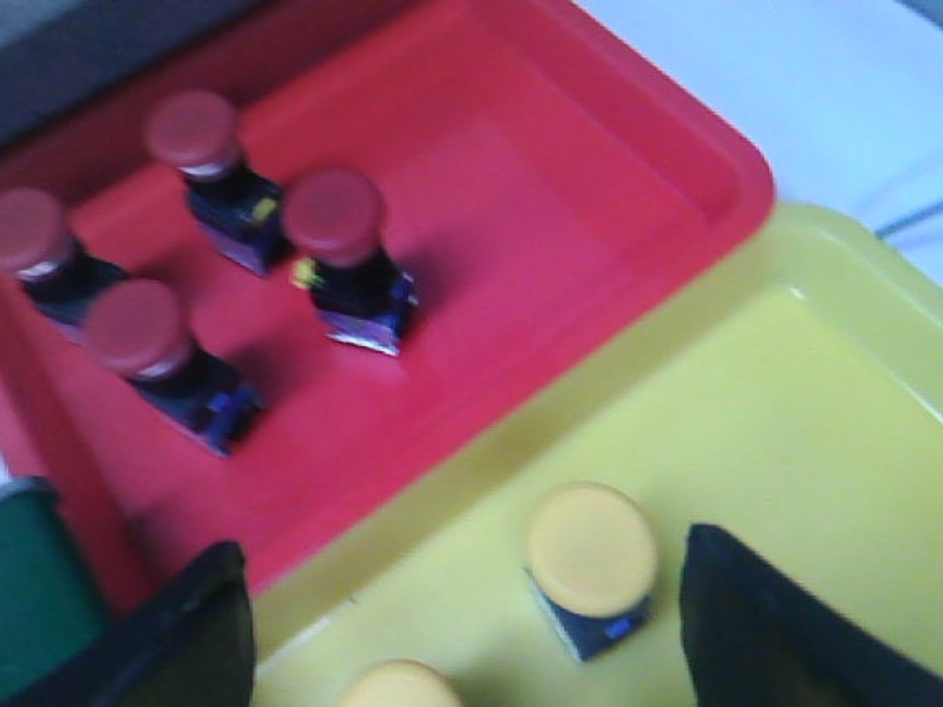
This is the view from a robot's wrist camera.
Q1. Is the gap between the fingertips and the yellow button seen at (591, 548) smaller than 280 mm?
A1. yes

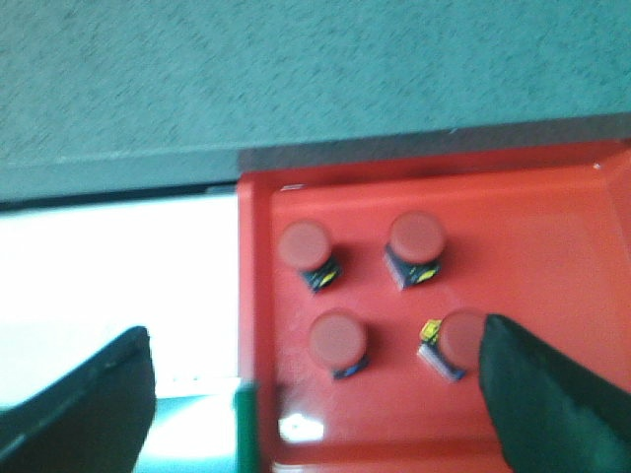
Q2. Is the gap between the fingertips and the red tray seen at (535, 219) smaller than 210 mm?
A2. no

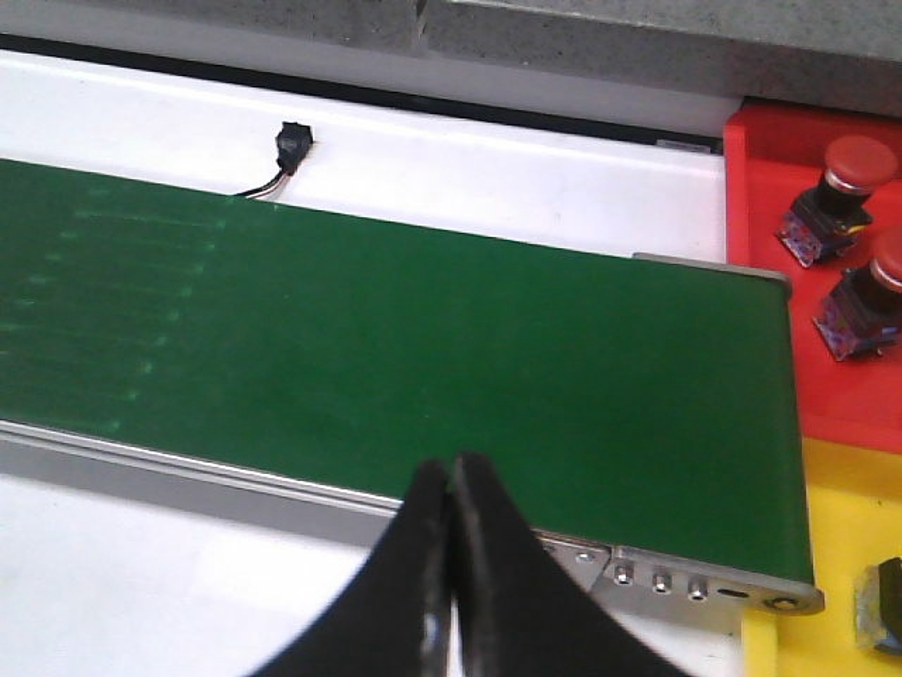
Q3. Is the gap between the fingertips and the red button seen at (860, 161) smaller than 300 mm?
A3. no

